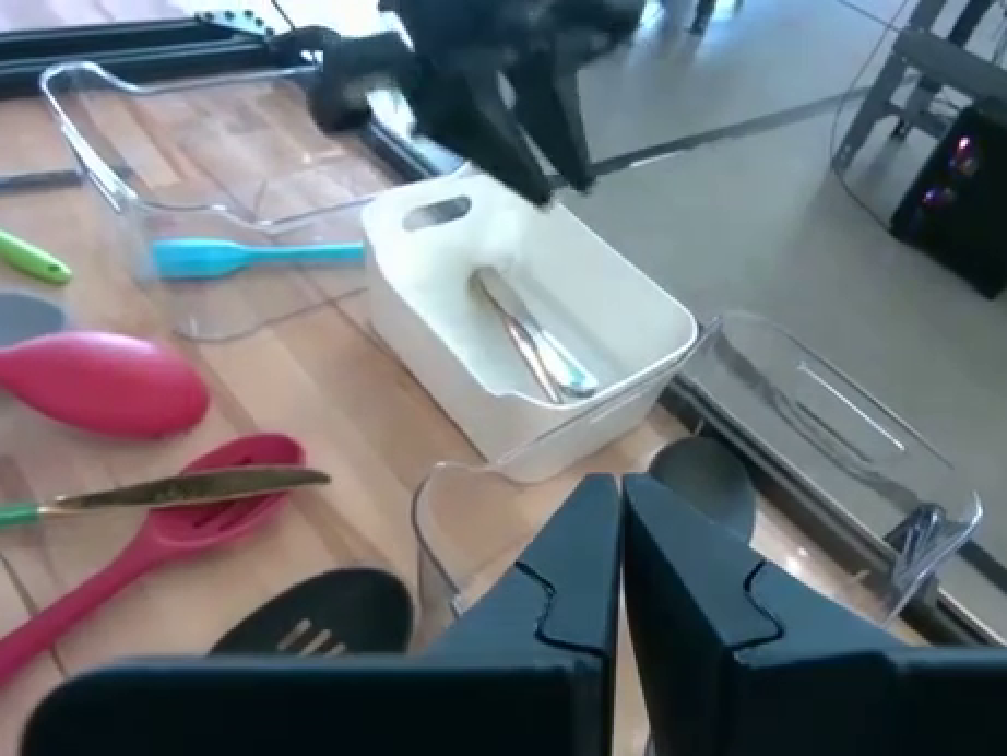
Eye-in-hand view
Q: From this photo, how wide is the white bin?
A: 0.213 m
